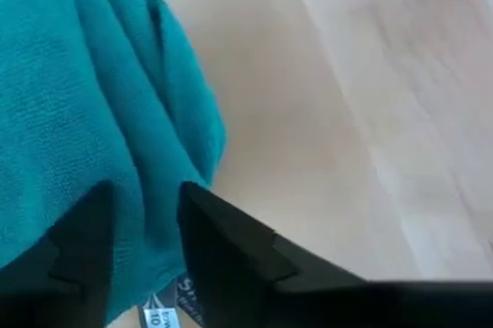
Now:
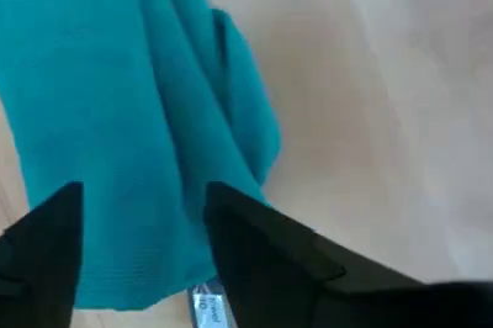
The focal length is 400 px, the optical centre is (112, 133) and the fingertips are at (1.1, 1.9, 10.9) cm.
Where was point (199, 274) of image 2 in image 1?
[153, 285]
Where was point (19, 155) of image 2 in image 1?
out of view
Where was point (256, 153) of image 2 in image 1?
[202, 149]
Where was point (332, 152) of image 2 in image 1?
[280, 144]
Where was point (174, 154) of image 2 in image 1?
[128, 151]
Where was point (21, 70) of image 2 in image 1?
out of view
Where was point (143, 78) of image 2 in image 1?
[81, 67]
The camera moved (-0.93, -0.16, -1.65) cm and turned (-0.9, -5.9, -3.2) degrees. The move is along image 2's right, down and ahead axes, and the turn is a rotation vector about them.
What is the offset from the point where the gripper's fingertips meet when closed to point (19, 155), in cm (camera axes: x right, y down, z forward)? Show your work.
Same point in image 1: out of view, so can't triangulate
Depth ≈ 17.2 cm
Right of the camera = (x − centre x) × depth ÷ focal length = (19 − 112) × 17.2 ÷ 400 = -4.0 cm
Down from the camera = (y − centre y) × depth ÷ focal length = (155 − 133) × 17.2 ÷ 400 = 0.9 cm
From the fingertips = (right, down, depth) − fingertips = (-4.0, 0.9, 17.2) − (1.1, 1.9, 10.9) = (-5.1, -1.0, 6.3) cm
Between the fingers? no
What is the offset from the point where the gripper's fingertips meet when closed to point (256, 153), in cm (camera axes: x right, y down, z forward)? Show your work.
Same point in image 1: (202, 149)
Lens distortion: small
With the camera's turn undone = (202, 149) rotated by (0.9, 5.9, 3.2) degrees = (245, 149)
Shift in x = 245 − 256 = -11 px
Pixels from centre = 245 − 112 = 133 px
Depth = (focal length × move right − pixels from centre × move ahead) ÷ shift = (400 × (-0.93) − 133 × (-1.65)) ÷ (-11) = (-372 − (-219.45)) ÷ (-11) = -152.55 ÷ (-11) = 13.9 cm
Right of the camera = (x − centre x) × depth ÷ focal length = (256 − 112) × 13.9 ÷ 400 = 5.0 cm
Down from the camera = (y − centre y) × depth ÷ focal length = (153 − 133) × 13.9 ÷ 400 = 0.7 cm
From the fingertips = (right, down, depth) − fingertips = (5.0, 0.7, 13.9) − (1.1, 1.9, 10.9) = (3.9, -1.2, 3.0) cm
Between the fingers? no
